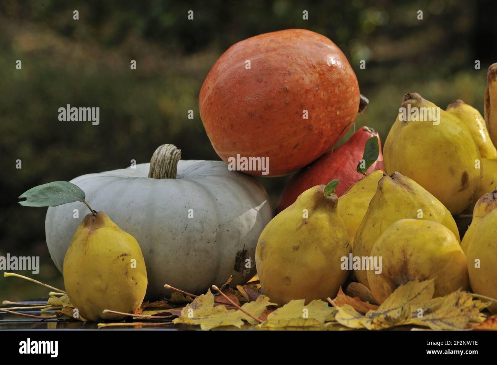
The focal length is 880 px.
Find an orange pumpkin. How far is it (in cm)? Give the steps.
Pixel: (279, 99)
Edge pixels: (203, 123), (354, 75)
Size in the image = √((354 - 203)² + (123 - 75)²) = 158 px
Real size ≈ 17.9 cm
Distance from the camera = focal length · real size / size in the image = 880 · 17.9 / 158 = 99.7 cm
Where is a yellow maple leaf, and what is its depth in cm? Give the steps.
Pixel: (415, 309)
Edge pixels: (335, 317), (485, 305)
Size in the image = √((485 - 335)² + (317 - 305)²) = 150 px
Real size ≈ 12.3 cm
Distance from the camera = focal length · real size / size in the image = 880 · 12.3 / 150 = 72.2 cm
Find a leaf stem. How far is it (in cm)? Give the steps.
Pixel: (135, 323)
Edge pixels: (98, 325), (172, 323)
Size in the image = √((172 - 98)² + (325 - 323)²) = 74 px
Real size ≈ 6.7 cm
Distance from the camera = focal length · real size / size in the image = 880 · 6.7 / 74 = 79.7 cm
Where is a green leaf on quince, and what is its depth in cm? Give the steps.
Pixel: (52, 194)
Edge pixels: (19, 198), (83, 191)
Size in the image = √((83 - 19)² + (198 - 191)²) = 64 px
Real size ≈ 6.2 cm
Distance from the camera = focal length · real size / size in the image = 880 · 6.2 / 64 = 85.2 cm
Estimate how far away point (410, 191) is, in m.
0.800
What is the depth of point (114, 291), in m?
0.811
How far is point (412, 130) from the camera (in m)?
0.874
